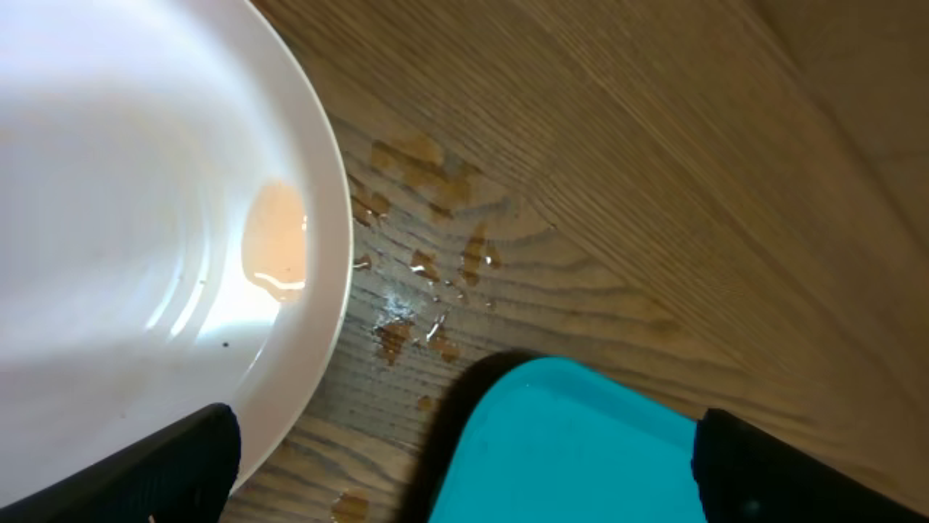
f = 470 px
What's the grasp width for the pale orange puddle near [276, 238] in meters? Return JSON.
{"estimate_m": 0.020}
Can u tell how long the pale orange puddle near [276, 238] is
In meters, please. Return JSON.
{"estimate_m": 0.040}
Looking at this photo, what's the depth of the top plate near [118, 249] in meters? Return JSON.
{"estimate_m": 0.144}
